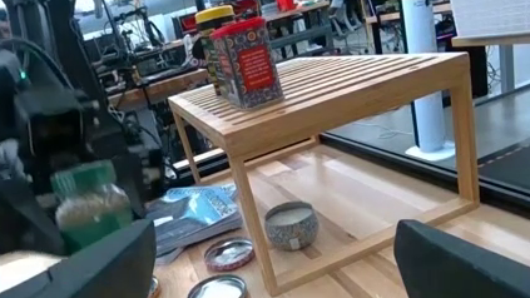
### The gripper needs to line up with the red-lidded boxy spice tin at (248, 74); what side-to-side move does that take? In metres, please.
0.003 to the left

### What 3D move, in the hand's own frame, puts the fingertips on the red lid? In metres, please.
0.008 to the left, then 0.052 up, then 0.300 forward

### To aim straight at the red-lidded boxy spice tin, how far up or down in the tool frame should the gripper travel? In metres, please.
0.008 up

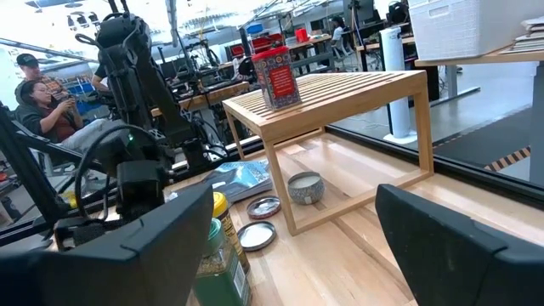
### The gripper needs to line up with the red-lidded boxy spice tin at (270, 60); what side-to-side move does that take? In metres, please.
0.011 to the left

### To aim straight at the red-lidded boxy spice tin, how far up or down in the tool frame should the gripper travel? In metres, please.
0.041 up

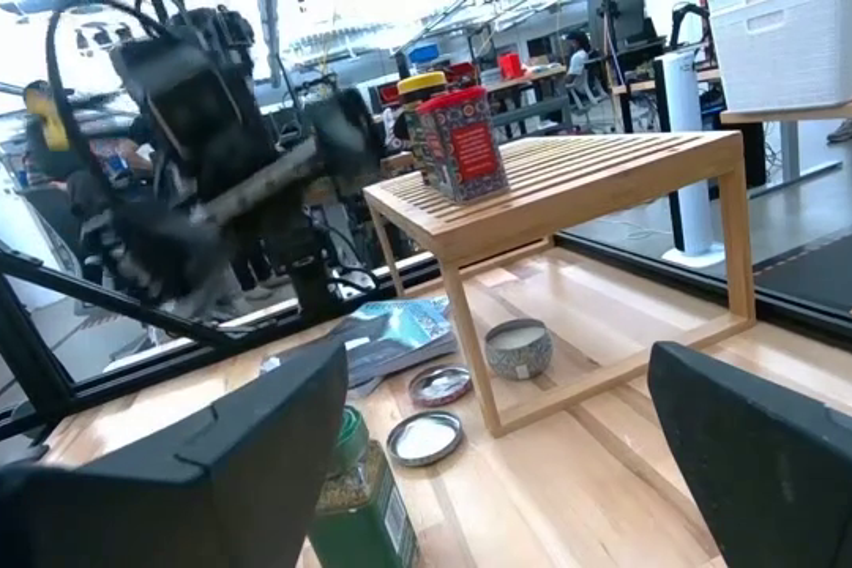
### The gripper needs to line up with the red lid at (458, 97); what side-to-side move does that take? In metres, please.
0.008 to the left

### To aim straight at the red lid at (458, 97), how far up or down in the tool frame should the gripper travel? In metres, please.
0.052 up

